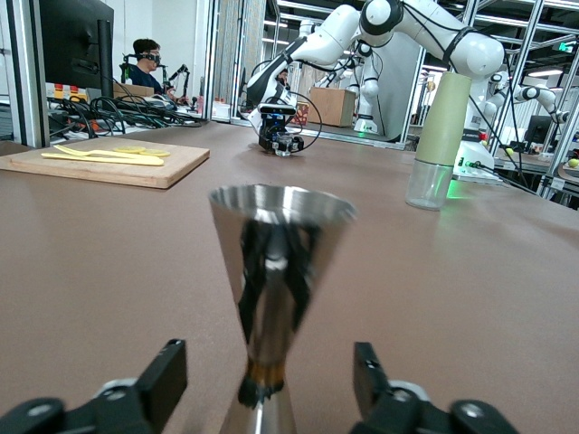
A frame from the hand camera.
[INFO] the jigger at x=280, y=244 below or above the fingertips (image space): above
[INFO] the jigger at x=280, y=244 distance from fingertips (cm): 7.4
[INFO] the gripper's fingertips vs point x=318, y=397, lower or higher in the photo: higher
